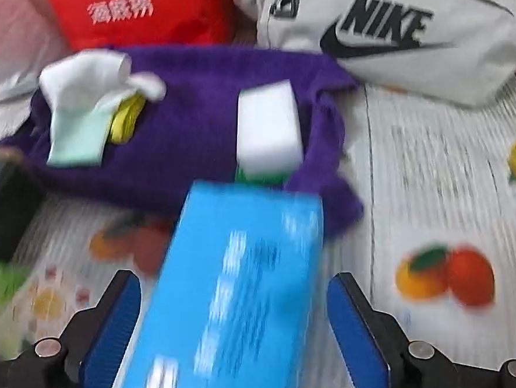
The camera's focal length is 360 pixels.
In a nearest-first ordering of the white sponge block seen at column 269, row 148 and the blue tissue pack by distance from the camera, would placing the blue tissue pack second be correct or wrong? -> wrong
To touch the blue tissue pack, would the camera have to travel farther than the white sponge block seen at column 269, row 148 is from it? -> no
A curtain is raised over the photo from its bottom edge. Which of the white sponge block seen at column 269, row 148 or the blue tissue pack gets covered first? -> the blue tissue pack
